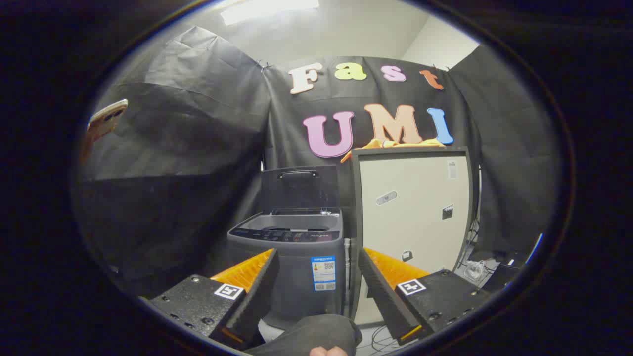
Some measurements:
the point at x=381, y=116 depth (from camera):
32.6 in
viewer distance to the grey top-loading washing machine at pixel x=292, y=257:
14.3 in
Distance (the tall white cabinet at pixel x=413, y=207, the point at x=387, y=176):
4.6 in
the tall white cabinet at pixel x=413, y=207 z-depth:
14.1 in
